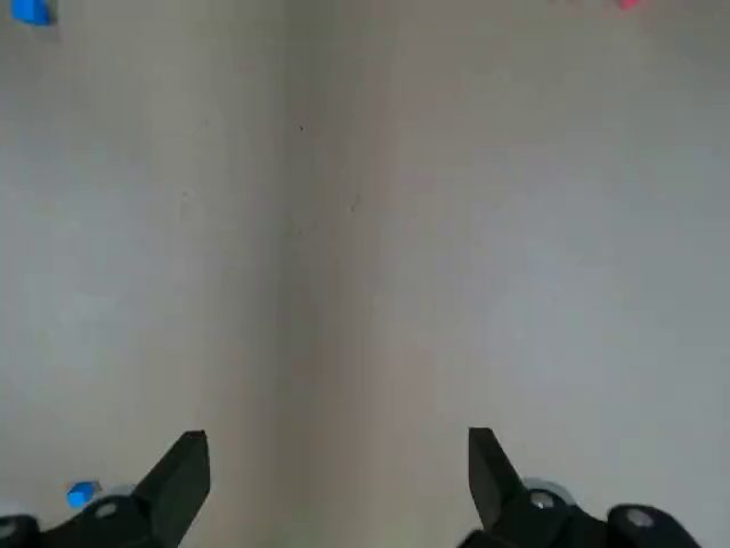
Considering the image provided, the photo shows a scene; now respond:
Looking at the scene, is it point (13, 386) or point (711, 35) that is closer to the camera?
point (711, 35)

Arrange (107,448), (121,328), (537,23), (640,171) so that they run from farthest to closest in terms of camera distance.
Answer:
(107,448)
(121,328)
(640,171)
(537,23)

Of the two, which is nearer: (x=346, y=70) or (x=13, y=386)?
(x=346, y=70)

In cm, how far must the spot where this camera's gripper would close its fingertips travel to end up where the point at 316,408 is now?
41.5

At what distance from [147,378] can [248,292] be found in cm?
17.3

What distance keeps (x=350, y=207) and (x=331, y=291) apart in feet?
0.33

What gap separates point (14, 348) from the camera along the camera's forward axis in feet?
1.75

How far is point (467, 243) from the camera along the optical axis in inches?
19.57

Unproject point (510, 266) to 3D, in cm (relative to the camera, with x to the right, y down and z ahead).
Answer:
(16.5, -1.1, 50.5)

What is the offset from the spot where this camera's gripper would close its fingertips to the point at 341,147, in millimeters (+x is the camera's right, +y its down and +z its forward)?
(-18, -190, 312)

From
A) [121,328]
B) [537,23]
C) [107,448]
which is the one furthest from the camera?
[107,448]

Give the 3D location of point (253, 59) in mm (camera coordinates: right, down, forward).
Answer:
(-114, -219, 444)

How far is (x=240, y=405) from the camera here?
1.801 ft

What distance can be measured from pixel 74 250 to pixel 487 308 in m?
0.48

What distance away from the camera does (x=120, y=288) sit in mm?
513

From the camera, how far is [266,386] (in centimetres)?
54.2

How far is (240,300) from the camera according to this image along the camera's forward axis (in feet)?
1.68

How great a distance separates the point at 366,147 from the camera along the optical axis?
1.535 ft

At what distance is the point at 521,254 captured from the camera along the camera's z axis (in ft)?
1.65

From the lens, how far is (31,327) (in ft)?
1.73

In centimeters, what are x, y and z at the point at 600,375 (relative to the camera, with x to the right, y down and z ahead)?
(28.9, 12.2, 54.3)

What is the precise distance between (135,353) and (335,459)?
0.28 meters

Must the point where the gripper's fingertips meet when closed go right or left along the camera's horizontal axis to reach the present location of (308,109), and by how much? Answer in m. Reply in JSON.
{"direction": "left", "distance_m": 0.052}

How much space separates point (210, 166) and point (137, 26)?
0.15 metres

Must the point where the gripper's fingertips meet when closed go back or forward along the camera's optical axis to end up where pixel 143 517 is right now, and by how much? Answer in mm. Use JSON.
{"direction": "back", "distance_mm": 59}

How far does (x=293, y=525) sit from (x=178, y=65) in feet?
1.92

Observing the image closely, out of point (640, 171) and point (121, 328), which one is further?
point (121, 328)
